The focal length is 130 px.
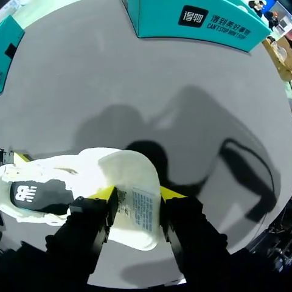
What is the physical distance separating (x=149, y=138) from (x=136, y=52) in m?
0.167

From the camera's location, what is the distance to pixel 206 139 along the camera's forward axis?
20.6 centimetres

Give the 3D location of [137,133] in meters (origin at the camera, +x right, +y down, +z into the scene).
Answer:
(-0.013, -0.018, 0.196)

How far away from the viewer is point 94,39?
0.192 m

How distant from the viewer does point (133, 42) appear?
198mm

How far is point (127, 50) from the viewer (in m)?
0.197

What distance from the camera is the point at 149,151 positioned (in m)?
0.197

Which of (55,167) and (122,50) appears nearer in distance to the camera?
(55,167)

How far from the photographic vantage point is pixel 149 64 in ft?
0.657

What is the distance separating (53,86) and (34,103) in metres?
0.056

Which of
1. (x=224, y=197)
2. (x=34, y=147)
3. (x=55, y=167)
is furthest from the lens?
(x=224, y=197)

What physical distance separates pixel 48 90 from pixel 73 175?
178mm

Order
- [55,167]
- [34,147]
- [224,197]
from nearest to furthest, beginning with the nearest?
1. [55,167]
2. [34,147]
3. [224,197]

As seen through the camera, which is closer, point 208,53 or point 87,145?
point 87,145

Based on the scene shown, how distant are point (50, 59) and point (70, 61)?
65mm

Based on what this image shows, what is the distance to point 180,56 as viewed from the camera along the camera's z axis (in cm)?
20.6

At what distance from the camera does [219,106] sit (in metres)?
0.211

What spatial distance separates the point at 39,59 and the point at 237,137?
48.8 cm

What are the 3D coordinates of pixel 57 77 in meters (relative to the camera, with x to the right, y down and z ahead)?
(-0.172, -0.136, 0.184)

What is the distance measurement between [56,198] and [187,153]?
0.231 m

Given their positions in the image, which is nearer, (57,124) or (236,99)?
(57,124)

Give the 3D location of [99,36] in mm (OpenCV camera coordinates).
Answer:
(-97, -239, 193)

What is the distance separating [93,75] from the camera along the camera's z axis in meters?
0.191
